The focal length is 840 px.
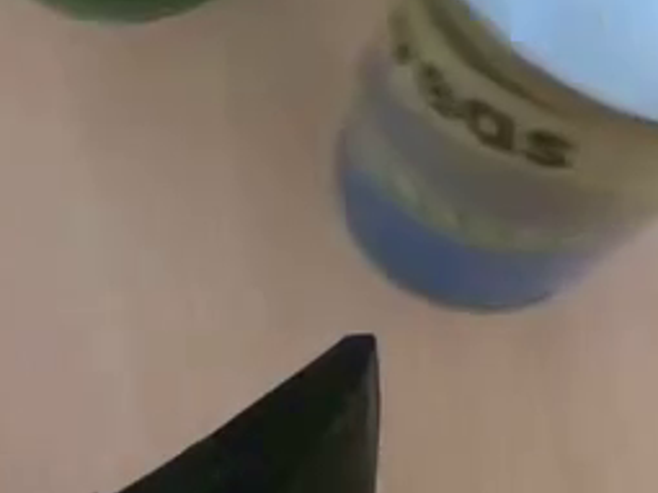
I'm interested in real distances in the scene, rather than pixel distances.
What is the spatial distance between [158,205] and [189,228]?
0.010m

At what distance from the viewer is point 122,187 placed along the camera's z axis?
232mm

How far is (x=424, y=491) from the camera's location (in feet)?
0.687

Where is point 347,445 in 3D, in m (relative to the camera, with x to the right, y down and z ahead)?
(0.002, 0.020, 0.085)

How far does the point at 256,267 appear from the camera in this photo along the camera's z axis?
0.229 metres

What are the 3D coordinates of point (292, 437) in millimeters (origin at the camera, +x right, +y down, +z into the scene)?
(-3, 17, 77)

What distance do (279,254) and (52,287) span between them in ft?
0.187

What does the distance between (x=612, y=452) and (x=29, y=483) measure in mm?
144

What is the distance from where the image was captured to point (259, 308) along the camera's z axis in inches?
8.88

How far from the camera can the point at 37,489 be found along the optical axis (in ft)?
0.691

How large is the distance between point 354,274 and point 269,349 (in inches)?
1.18

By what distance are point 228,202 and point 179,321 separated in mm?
34

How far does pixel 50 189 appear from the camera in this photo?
0.759 ft

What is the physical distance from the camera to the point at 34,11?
0.245m

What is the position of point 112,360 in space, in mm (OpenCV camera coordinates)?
(-53, 28, 220)

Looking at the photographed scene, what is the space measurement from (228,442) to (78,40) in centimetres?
19.0

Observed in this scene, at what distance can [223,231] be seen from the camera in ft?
0.757

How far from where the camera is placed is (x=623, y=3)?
10.8cm
